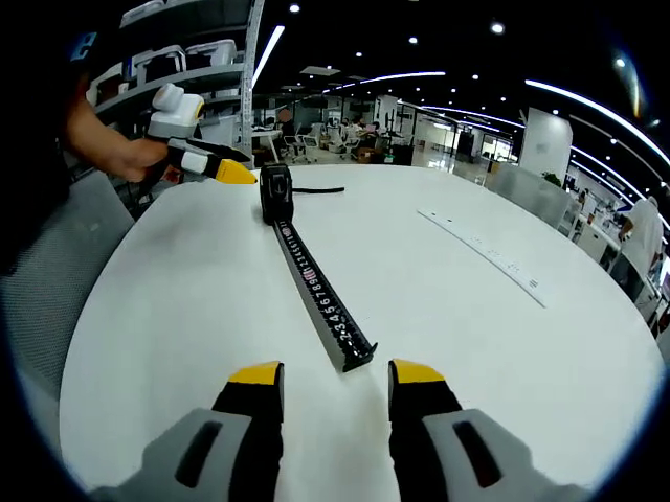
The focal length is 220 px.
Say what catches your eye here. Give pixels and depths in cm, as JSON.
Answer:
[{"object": "blade", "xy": [315, 288], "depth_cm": 20.1}, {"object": "case", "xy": [274, 192], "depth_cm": 29.5}]

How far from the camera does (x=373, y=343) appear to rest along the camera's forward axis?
6.62 inches

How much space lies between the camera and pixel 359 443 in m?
0.101

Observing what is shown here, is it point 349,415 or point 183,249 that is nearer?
point 349,415

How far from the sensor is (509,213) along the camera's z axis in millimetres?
519

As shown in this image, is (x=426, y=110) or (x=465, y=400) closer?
(x=465, y=400)

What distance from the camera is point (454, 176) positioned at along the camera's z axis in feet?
2.824

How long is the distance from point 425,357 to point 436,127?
6.438m

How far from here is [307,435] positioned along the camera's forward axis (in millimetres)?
104

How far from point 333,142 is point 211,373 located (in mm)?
5726

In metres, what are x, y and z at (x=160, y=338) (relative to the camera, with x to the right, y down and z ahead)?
(-0.160, 0.071, 0.141)

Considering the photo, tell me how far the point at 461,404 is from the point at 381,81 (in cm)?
672.1

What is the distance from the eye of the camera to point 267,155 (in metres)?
4.085

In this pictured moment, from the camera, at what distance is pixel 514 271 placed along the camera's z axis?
0.876 ft

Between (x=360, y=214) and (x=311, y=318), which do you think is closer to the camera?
(x=311, y=318)

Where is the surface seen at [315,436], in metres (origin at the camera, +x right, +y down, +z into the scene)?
(-0.015, 0.109, 0.104)

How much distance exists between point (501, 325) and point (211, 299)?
0.981ft

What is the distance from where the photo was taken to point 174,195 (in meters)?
0.454
